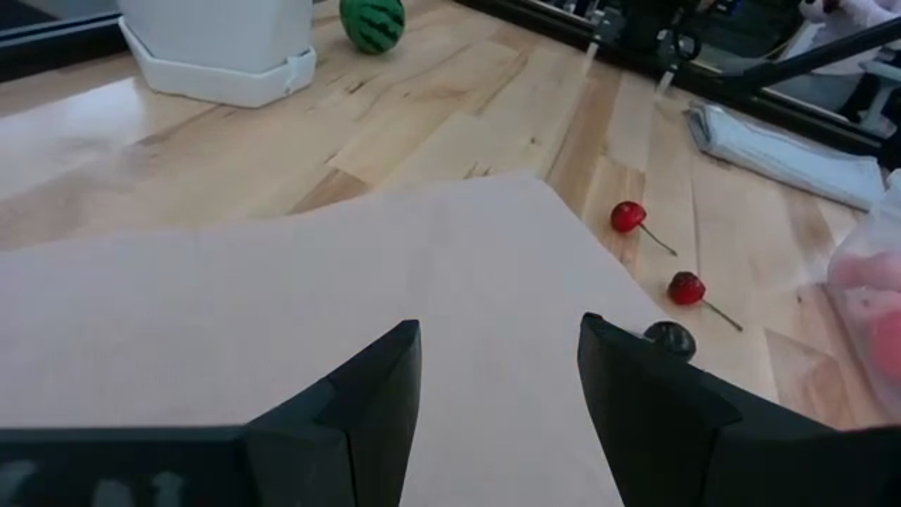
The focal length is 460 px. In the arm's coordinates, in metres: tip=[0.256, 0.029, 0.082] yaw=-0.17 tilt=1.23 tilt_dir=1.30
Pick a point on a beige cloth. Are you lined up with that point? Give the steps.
Beige cloth: at (173, 326)
Where the gripper would land, going straight down: (414, 493)
Offset right in the image ≈ -0.108 m
Offset up in the image ≈ 0.056 m
Image right, in the arm's axes = (cos(yaw), sin(yaw)) = (cos(-0.17), sin(-0.17)) = (0.986, -0.169)
Image up, in the arm's axes = (-sin(yaw), cos(yaw)) = (0.169, 0.986)
Move = offset right · image right + offset up · image up = -0.108 · (0.986, -0.169) + 0.056 · (0.169, 0.986) = (-0.097, 0.073) m
Goal = tip + move = (0.256, 0.029) + (-0.097, 0.073) = (0.159, 0.102) m
Distance to move = √((-0.097)² + 0.073²) = 0.121 m
Lined up (within 0.02 m)? 0.121 ≥ 0.02, so no
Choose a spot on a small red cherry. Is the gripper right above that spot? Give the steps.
Small red cherry: at (627, 216)
Where the gripper would land, going straight down: (414, 493)
Offset right in the image ≈ 0.134 m
Offset up in the image ≈ 0.193 m
Image right, in the arm's axes = (cos(yaw), sin(yaw)) = (cos(-0.17), sin(-0.17)) = (0.986, -0.169)
Image up, in the arm's axes = (-sin(yaw), cos(yaw)) = (0.169, 0.986)
Move = offset right · image right + offset up · image up = 0.134 · (0.986, -0.169) + 0.193 · (0.169, 0.986) = (0.165, 0.168) m
Goal = tip + move = (0.256, 0.029) + (0.165, 0.168) = (0.421, 0.197) m
Distance to move = √(0.165² + 0.168²) = 0.235 m
Lined up (within 0.02 m)? 0.235 ≥ 0.02, so no
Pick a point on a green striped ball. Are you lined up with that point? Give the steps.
Green striped ball: at (376, 23)
Where the gripper would land, going straight down: (414, 493)
Offset right in the image ≈ -0.075 m
Offset up in the image ≈ 0.385 m
Image right, in the arm's axes = (cos(yaw), sin(yaw)) = (cos(-0.17), sin(-0.17)) = (0.986, -0.169)
Image up, in the arm's axes = (-sin(yaw), cos(yaw)) = (0.169, 0.986)
Move = offset right · image right + offset up · image up = -0.075 · (0.986, -0.169) + 0.385 · (0.169, 0.986) = (-0.009, 0.392) m
Goal = tip + move = (0.256, 0.029) + (-0.009, 0.392) = (0.247, 0.421) m
Distance to move = √((-0.009)² + 0.392²) = 0.392 m
Lined up (within 0.02 m)? 0.392 ≥ 0.02, so no
